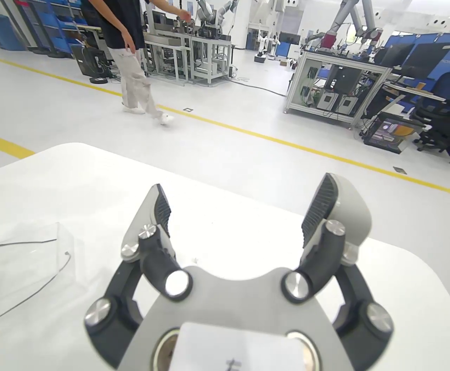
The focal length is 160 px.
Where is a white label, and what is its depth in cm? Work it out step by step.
Position in the image: (204, 347)
Endpoints: (175, 346), (303, 346)
Size in the image = 303 - 175 = 128 px
Real size ≈ 3.5 cm
Distance from the camera = focal length * real size / size in the image = 160 * 3.5 / 128 = 4.4 cm
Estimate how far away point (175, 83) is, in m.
3.349
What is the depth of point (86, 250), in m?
0.275
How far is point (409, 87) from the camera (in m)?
2.132
